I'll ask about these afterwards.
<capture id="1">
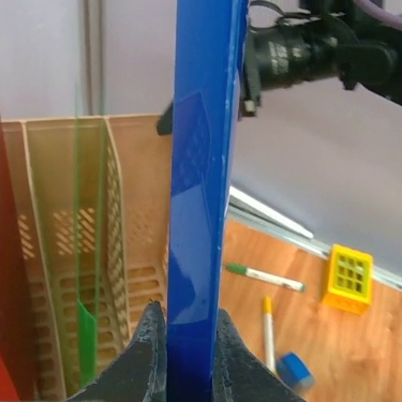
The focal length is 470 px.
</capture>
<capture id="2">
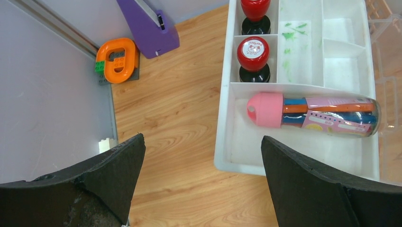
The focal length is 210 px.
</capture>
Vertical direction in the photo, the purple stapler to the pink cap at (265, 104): down.
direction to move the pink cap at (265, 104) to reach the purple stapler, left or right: left
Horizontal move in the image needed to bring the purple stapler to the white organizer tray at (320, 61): right.
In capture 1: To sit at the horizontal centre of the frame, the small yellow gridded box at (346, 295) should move left.
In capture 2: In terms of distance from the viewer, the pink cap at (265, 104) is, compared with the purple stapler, closer.
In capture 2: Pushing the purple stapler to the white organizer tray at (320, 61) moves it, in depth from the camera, closer
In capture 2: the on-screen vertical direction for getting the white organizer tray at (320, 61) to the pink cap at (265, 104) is down
